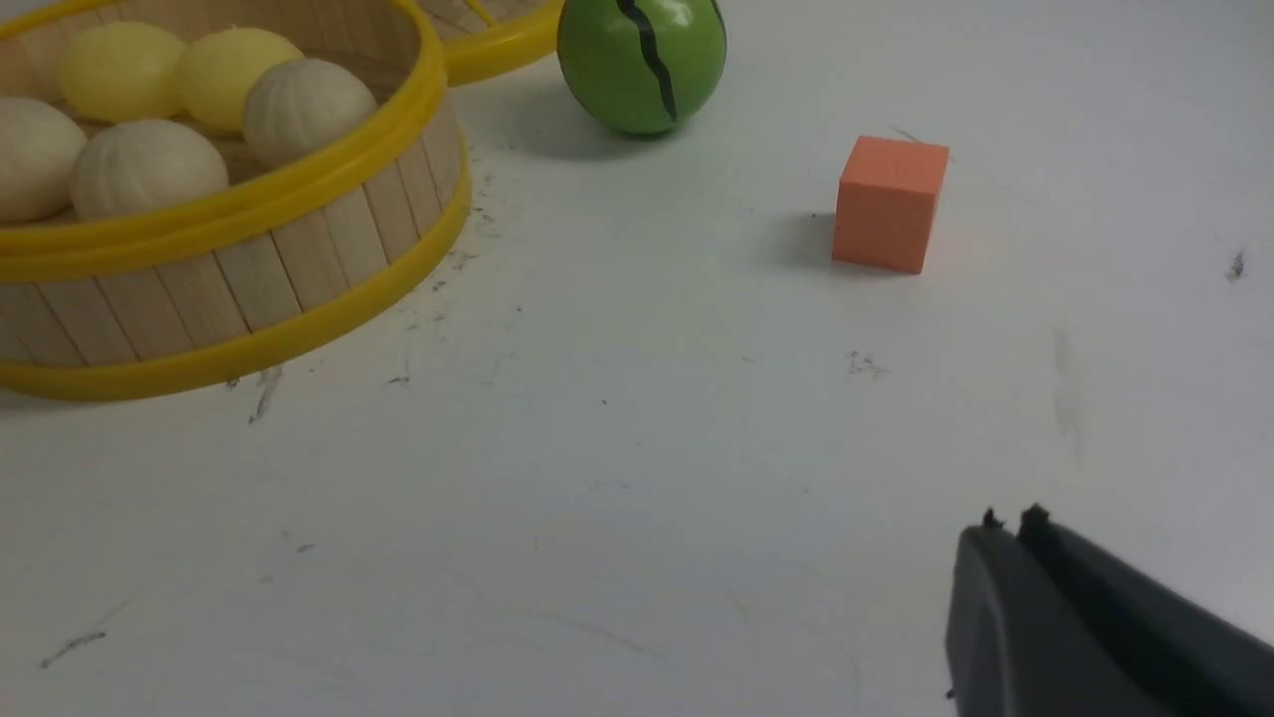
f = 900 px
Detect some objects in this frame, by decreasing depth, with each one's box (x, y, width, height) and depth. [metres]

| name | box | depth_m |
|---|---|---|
| yellow round object | [58, 22, 128, 100] | 0.380 |
| green striped ball | [557, 0, 170, 134] | 0.379 |
| yellow round object | [176, 28, 127, 103] | 0.373 |
| white ball | [243, 59, 135, 108] | 0.343 |
| orange cube | [833, 136, 117, 138] | 0.319 |
| white ball | [71, 120, 158, 100] | 0.313 |
| yellow wooden basket | [0, 0, 470, 400] | 0.301 |
| white ball | [0, 97, 87, 126] | 0.298 |

